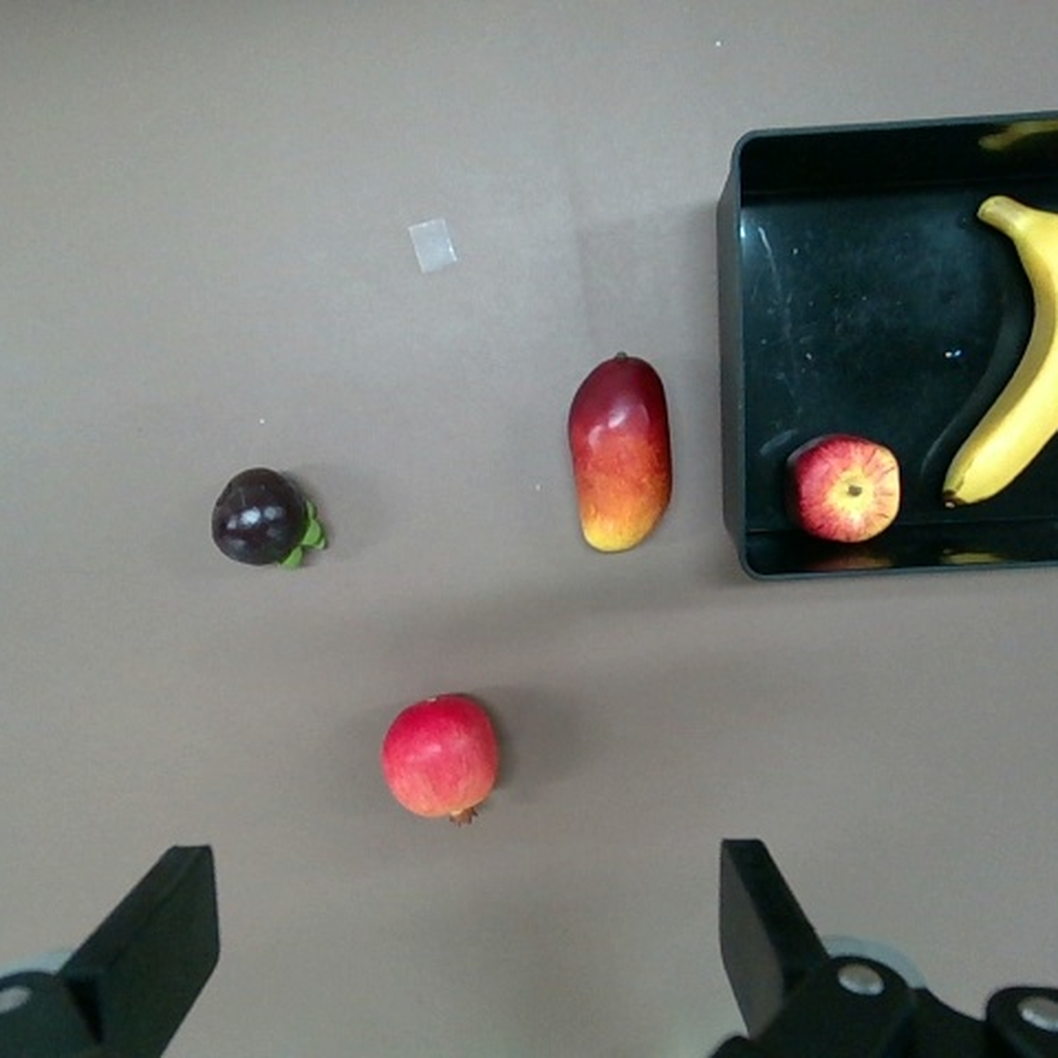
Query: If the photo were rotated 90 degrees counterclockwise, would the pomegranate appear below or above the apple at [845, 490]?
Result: below
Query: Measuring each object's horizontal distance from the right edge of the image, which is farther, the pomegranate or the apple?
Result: the pomegranate
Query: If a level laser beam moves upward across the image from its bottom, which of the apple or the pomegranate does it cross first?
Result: the pomegranate
